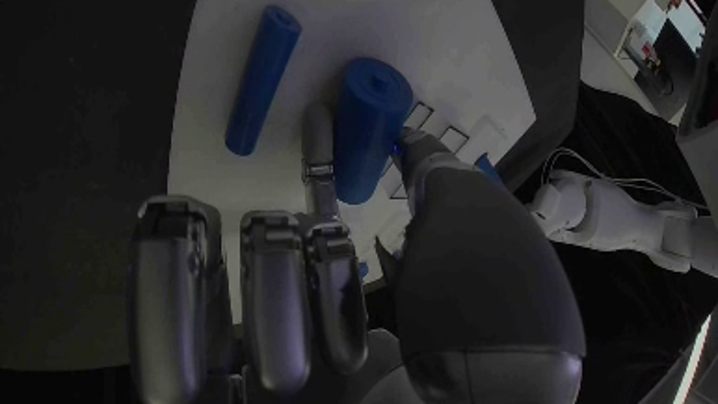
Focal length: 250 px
Depth to the thinner blue rod, please.
Roughly 8.0 cm.

Let me know the length of the thinner blue rod.
That's around 5.0 cm.

